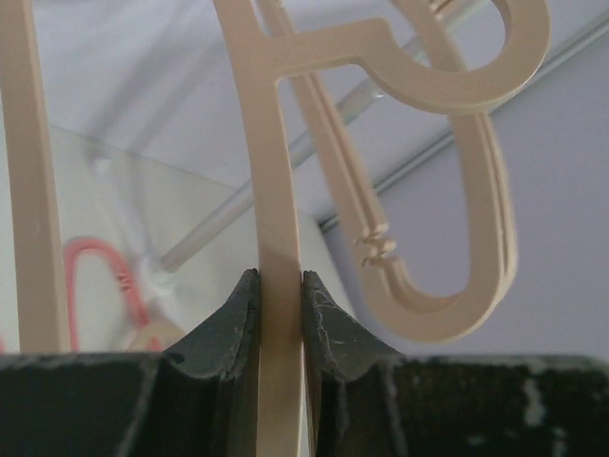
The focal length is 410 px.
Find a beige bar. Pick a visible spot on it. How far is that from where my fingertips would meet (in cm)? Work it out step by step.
Where the fingertips would meet: at (283, 278), depth ≈ 14.9 cm
Beige bar: at (34, 209), depth ≈ 15.6 cm
Ahead = object depth - fingertip depth = 15.6 - 14.9 = 0.7 cm
Right of the fingertips ≈ -9.5 cm
Down from the fingertips ≈ -2.5 cm
Total distance = sqrt(ahead^2 + right^2 + down^2) = sqrt(0.7^2 + (-9.5)^2 + (-2.5)^2) = 9.8 cm
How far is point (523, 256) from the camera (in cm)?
75.9
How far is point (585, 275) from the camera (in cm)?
69.6
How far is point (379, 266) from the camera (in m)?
0.18
